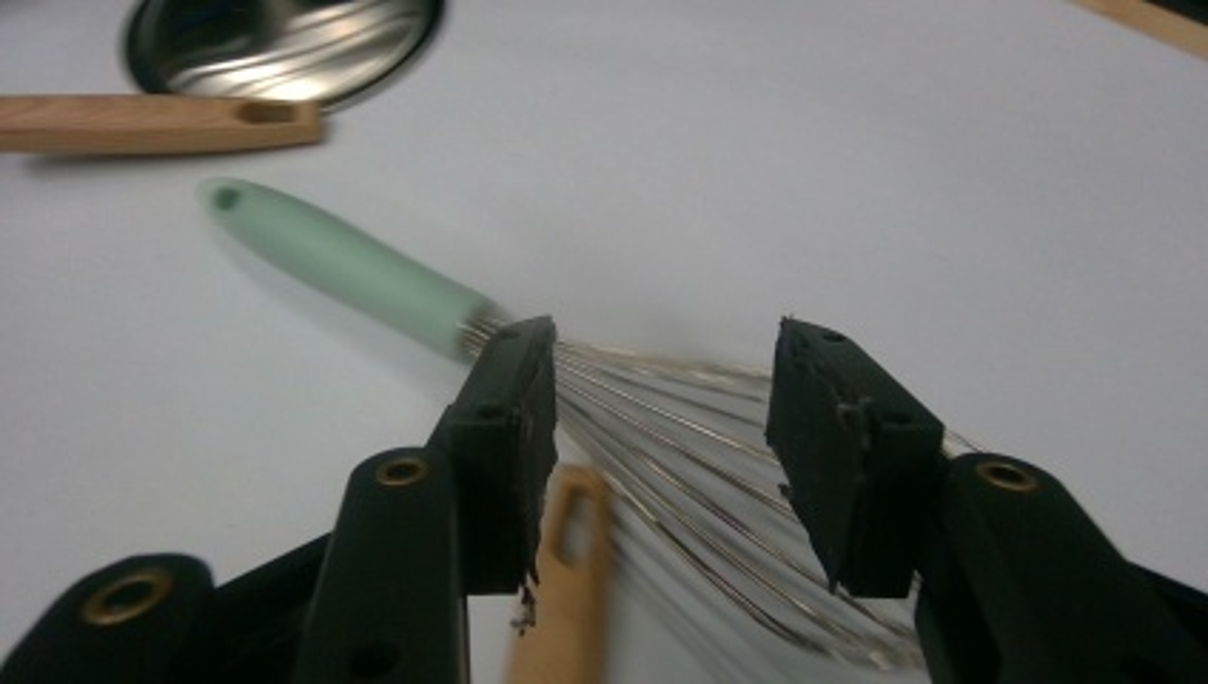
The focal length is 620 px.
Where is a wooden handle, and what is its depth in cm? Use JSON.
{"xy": [69, 123], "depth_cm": 22.8}
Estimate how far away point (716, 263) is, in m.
0.22
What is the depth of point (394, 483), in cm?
6.9
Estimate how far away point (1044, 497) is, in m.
0.07
